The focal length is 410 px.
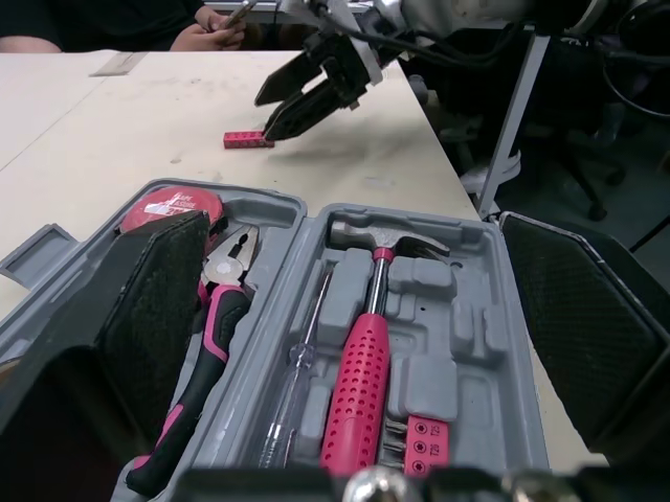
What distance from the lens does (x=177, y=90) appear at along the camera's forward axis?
1.648 ft

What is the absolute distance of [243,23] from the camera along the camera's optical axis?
2.549ft

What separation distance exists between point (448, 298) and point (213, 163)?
0.242 metres

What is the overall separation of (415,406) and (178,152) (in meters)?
0.318

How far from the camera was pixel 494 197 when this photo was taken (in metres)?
1.450

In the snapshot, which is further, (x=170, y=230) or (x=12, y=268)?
(x=12, y=268)

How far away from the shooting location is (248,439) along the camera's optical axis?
152 millimetres

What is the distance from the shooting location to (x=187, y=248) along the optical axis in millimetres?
85

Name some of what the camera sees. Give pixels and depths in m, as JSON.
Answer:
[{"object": "thin screwdriver", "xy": [298, 377], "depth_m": 0.185}, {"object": "bit strip", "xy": [418, 446], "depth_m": 0.155}, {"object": "pink-handled hammer", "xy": [362, 388], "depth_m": 0.170}]

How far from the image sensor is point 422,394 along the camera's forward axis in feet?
0.548

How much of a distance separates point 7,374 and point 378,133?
1.137 ft

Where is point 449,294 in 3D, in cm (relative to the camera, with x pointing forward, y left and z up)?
(21.9, -6.2, -2.4)

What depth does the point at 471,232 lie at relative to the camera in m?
0.242

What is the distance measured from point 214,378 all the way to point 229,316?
3.3cm

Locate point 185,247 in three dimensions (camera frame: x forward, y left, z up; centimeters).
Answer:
(8.4, 3.0, 0.1)

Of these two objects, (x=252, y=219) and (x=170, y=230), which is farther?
(x=252, y=219)

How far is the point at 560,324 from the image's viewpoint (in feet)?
0.245

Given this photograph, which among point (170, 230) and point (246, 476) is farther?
point (170, 230)
